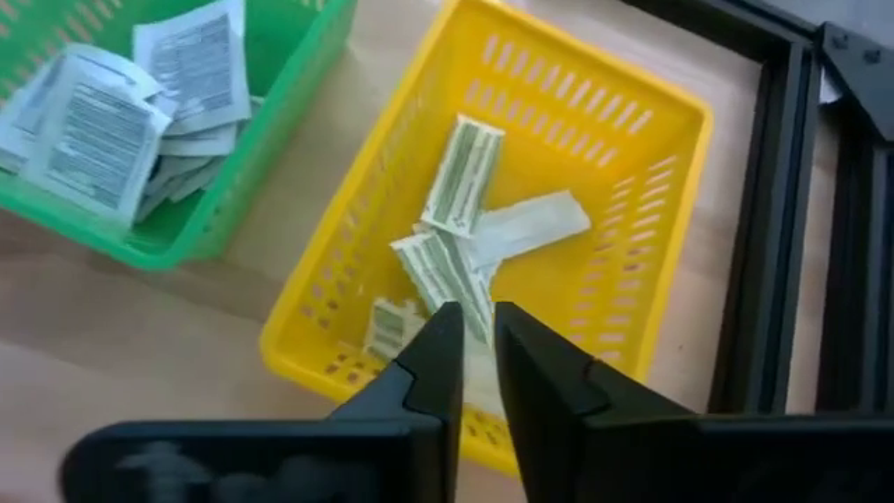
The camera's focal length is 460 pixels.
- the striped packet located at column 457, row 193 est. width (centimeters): 2.3
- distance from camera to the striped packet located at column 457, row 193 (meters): 0.203
